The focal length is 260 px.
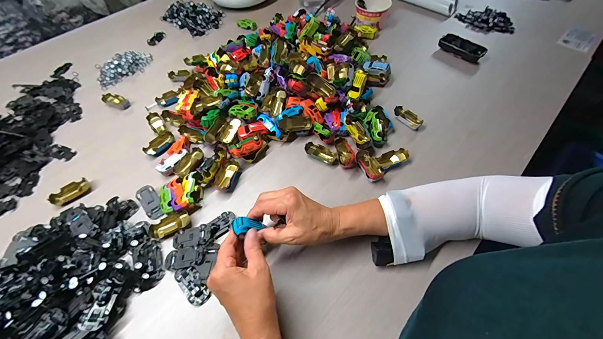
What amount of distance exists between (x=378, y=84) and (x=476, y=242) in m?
0.386

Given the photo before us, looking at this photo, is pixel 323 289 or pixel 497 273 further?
pixel 323 289

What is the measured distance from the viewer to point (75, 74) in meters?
0.680

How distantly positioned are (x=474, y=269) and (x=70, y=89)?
89.0 centimetres

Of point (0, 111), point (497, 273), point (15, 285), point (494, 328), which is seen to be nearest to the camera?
point (494, 328)

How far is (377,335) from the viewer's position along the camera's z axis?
33.8 centimetres

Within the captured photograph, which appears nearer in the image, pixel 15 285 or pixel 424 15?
pixel 15 285

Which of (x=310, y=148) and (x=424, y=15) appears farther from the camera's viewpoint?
(x=424, y=15)

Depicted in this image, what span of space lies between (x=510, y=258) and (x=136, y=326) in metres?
0.465

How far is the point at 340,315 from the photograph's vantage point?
35.5cm

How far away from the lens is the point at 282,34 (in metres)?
0.638

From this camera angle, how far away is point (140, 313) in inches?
14.60

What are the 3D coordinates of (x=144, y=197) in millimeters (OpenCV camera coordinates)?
(-279, 49, 458)

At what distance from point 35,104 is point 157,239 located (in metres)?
0.487

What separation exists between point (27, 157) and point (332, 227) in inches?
24.46

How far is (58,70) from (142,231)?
61.0cm

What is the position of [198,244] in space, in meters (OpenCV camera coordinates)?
(-0.161, 0.117, 0.405)

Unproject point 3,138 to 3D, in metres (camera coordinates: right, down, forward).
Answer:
(-0.601, -0.063, 0.520)

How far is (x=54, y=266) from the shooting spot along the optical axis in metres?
0.373

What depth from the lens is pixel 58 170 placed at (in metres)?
0.516

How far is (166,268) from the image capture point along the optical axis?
39.6cm

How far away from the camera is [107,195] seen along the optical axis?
468mm

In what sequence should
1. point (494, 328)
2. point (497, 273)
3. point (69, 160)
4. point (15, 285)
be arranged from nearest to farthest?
point (494, 328) → point (497, 273) → point (15, 285) → point (69, 160)
